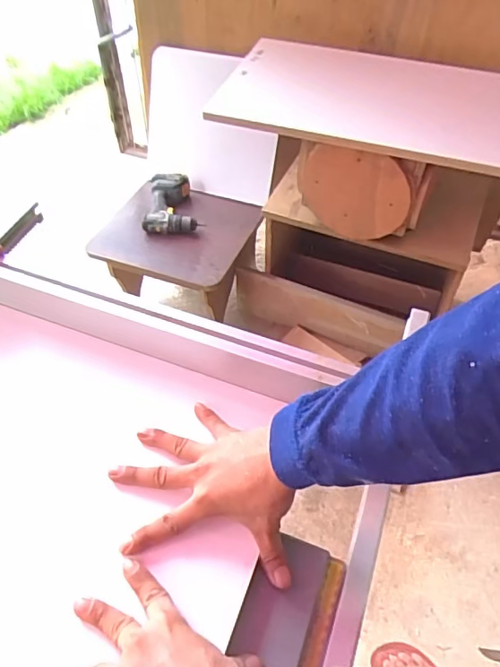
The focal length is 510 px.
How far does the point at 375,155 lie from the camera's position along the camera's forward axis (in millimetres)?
1095

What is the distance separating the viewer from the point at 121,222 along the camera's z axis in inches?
60.44

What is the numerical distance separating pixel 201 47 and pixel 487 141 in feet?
2.726

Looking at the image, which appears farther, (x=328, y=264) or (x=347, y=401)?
(x=328, y=264)

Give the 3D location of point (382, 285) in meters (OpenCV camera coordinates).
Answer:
(0.427, -0.155, 1.656)

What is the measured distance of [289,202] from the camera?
1.356 metres

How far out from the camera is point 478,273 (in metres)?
1.891

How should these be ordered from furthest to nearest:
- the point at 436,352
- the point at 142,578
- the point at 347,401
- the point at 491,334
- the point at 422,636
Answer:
the point at 422,636 → the point at 142,578 → the point at 347,401 → the point at 436,352 → the point at 491,334

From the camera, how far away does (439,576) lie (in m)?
1.204

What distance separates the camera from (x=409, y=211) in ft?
3.883

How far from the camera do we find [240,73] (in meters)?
1.206

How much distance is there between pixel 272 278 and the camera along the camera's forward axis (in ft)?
5.172

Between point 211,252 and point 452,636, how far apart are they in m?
1.108

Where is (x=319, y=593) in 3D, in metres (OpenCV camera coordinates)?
(0.063, 0.237, 0.467)

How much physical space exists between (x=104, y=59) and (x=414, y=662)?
1822 millimetres

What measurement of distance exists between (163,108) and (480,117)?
3.202 feet

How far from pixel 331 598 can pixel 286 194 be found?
1.114m

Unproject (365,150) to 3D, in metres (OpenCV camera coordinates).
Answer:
(0.242, -0.386, 1.078)

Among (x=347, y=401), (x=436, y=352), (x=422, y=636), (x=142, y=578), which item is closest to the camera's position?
(x=436, y=352)

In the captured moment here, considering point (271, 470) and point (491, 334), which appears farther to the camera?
point (271, 470)

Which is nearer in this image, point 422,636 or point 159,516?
point 159,516

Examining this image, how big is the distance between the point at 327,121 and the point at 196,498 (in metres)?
1.199

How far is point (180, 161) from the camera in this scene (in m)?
1.864
